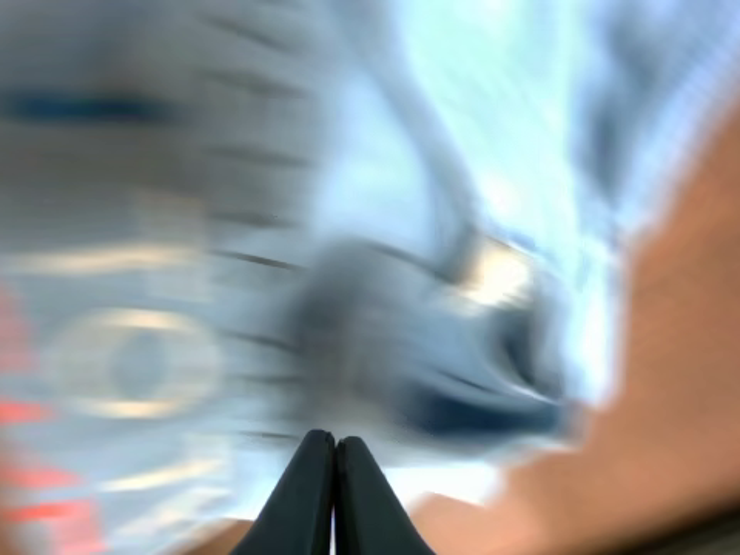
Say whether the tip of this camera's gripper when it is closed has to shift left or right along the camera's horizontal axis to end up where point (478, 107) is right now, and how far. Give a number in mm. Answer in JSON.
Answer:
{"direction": "right", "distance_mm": 35}

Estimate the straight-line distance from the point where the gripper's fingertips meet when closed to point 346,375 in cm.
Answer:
7.1

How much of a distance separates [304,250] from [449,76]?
5.9cm

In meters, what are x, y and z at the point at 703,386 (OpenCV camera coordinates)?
(0.159, 0.052, 0.247)

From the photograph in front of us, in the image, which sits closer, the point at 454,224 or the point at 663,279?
the point at 454,224

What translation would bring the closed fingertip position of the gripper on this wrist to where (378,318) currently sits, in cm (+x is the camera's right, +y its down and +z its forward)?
(0.9, -2.1, 6.5)

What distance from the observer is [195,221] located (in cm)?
12.6

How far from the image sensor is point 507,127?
0.453 ft

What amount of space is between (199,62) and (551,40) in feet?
0.288

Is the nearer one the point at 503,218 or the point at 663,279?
the point at 503,218

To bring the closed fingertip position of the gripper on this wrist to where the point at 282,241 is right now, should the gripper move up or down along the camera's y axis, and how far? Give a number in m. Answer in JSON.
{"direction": "up", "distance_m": 0.044}

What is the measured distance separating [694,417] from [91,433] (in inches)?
10.73

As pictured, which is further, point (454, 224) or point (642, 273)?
point (642, 273)

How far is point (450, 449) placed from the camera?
206mm

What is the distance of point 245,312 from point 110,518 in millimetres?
99

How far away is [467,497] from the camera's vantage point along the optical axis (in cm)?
23.7

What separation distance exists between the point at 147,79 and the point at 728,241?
0.700ft

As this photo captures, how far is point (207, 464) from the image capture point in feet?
0.563

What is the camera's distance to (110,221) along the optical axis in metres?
0.121

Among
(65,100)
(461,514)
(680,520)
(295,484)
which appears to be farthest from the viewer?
(680,520)

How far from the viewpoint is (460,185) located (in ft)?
0.470

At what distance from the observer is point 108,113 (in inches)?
4.28

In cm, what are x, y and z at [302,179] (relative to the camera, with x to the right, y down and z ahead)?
(-1.8, -2.6, 13.0)

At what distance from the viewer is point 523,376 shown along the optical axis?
0.193 m

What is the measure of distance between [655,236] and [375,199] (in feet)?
0.379

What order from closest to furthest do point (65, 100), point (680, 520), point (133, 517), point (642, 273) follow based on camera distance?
1. point (65, 100)
2. point (133, 517)
3. point (642, 273)
4. point (680, 520)

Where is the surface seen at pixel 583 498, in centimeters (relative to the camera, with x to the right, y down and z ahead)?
(11.3, 11.7, 27.1)
